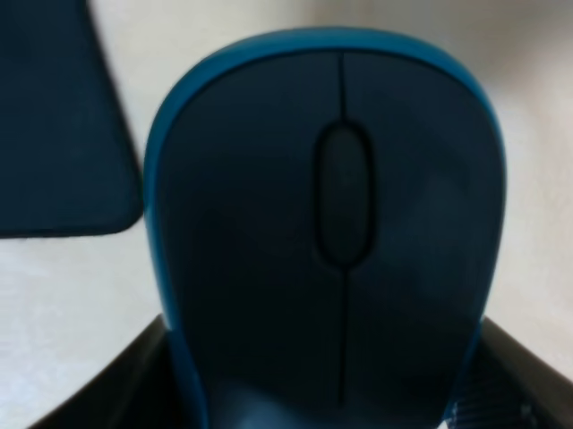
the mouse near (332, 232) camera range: 78 millimeters.
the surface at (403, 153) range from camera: 79 millimeters.
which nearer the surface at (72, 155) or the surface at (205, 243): The surface at (205, 243).
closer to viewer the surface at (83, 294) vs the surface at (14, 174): The surface at (14, 174).
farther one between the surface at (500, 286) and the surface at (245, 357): The surface at (500, 286).
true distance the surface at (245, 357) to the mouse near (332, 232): 23 millimeters.
